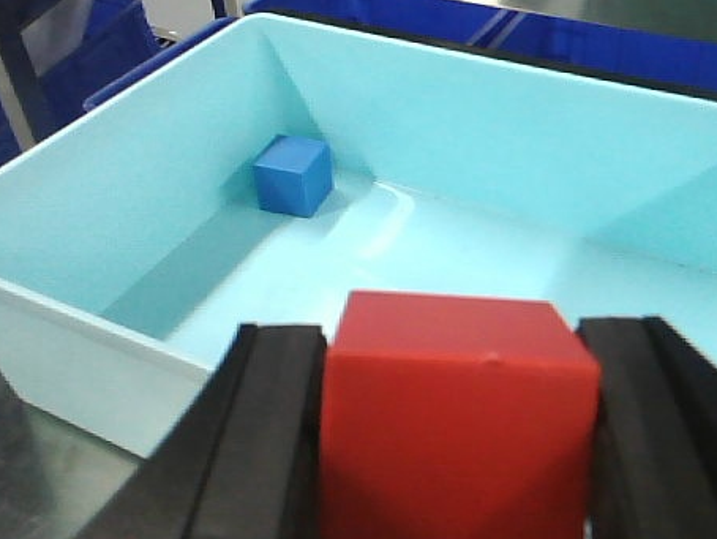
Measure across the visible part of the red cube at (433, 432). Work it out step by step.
Physical size: about 3.3 cm
Endpoints: (321, 426), (591, 442)
Apparent size = sqrt((591 - 321)^2 + (442 - 426)^2) = 270 px
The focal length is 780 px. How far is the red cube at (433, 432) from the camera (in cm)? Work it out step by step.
Depth = focal length * physical size / apparent size = 780 * 3.3 / 270 = 9.5 cm
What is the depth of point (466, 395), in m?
0.09
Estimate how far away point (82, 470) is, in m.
0.34
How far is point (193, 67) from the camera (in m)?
0.43
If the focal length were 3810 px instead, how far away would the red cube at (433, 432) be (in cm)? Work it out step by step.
Depth = focal length * physical size / apparent size = 3810 * 3.3 / 270 = 46.6 cm
